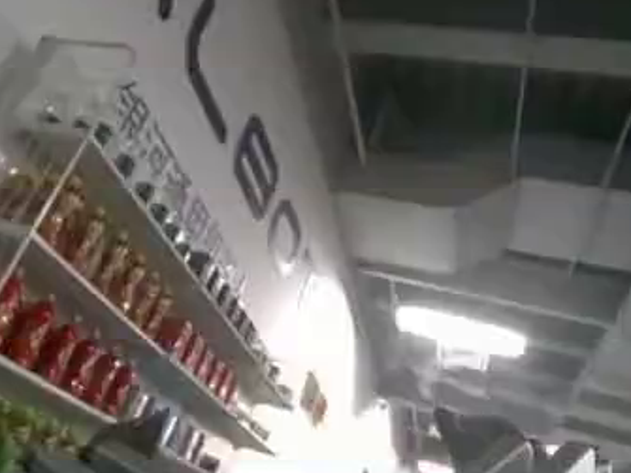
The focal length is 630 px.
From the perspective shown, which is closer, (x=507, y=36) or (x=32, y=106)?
(x=32, y=106)

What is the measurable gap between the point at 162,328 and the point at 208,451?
140.5cm

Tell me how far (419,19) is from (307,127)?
982 mm

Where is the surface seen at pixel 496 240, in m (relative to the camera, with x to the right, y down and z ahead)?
(1.501, 0.039, 5.337)

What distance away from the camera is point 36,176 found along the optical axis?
180.4 cm

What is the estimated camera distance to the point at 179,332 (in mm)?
2592

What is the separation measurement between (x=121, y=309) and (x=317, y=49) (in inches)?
103.75

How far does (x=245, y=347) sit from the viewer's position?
3.15 meters

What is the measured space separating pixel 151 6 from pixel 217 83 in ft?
2.11

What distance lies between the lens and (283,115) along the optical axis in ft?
12.74

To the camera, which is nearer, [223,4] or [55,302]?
[55,302]

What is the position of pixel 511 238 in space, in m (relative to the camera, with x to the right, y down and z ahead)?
(1.635, 0.024, 5.369)

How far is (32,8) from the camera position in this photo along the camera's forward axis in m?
1.88

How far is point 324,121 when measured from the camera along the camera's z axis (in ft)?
15.14

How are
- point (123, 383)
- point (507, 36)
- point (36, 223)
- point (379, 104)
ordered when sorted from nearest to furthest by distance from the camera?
point (36, 223) → point (123, 383) → point (507, 36) → point (379, 104)

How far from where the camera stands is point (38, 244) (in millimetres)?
1597

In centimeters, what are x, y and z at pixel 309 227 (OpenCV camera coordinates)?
(-5.3, -6.6, 479.7)

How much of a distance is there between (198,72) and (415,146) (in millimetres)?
2634

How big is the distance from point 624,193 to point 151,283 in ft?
11.19

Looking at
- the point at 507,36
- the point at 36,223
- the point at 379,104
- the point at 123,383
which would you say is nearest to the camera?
the point at 36,223

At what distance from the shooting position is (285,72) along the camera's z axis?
3778mm

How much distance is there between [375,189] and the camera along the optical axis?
5.01 m

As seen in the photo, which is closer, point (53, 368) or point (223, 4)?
point (53, 368)
